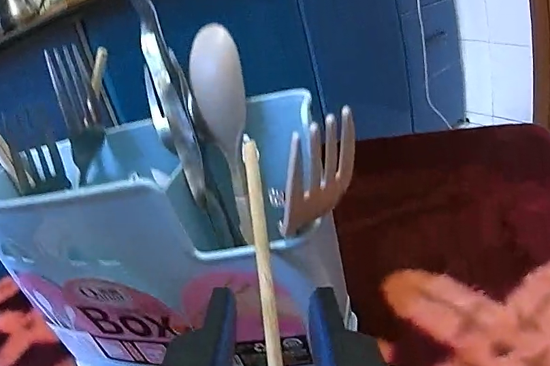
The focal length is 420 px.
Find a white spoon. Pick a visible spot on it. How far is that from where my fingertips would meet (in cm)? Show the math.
Where the fingertips would meet: at (273, 309), depth: about 12.9 cm
White spoon: at (217, 83), depth: about 17.3 cm
Forward = object depth - fingertip depth = 17.3 - 12.9 = 4.4 cm
Right of the fingertips: about -2.4 cm
Down from the fingertips: about -8.4 cm
Straight-line distance = sqrt(forward^2 + right^2 + down^2) = sqrt(4.4^2 + (-2.4)^2 + (-8.4)^2) = 9.8 cm
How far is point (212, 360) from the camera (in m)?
0.088
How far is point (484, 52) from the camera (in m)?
1.310
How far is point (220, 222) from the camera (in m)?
0.198
